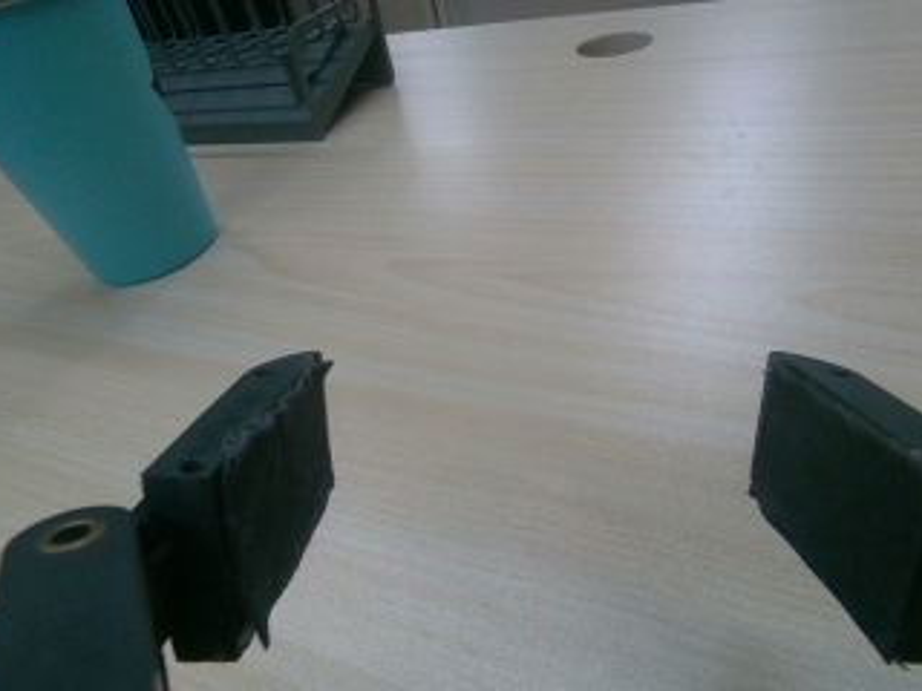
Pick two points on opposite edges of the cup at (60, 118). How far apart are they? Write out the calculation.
Real size ≈ 7.2 cm
Opposite edges: (3, 171), (142, 45)
Size in the image = √((142 − 3)² + (171 − 45)²) = 188 px
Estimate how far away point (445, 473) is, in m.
0.17
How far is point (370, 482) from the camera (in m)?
0.17
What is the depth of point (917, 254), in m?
0.19
